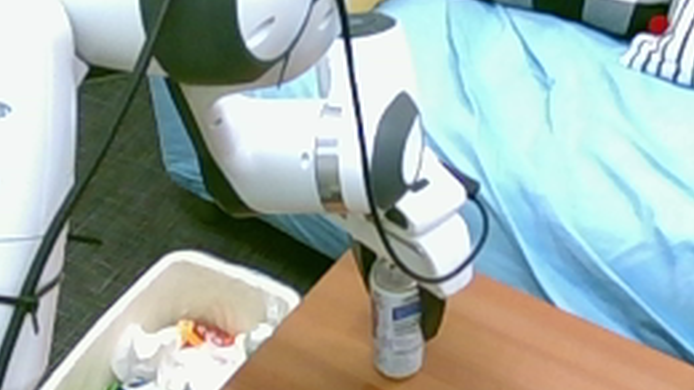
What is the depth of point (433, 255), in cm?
95.5
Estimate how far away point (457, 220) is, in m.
0.963
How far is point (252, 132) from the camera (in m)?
0.856
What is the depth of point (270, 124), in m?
0.857
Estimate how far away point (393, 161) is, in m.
0.840
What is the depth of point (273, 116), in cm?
86.2
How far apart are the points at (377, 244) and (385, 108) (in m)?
0.222
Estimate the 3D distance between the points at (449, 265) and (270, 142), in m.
0.216
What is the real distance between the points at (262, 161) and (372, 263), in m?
0.287
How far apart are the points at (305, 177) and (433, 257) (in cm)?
16.5
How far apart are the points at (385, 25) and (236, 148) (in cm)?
16.5
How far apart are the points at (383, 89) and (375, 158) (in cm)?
6.7
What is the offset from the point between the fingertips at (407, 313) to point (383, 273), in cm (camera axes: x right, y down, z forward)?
-2.5, -4.3, 1.0
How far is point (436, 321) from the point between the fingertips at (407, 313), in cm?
5.4
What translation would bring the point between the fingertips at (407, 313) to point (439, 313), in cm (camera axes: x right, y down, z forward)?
2.9, -0.1, -5.3
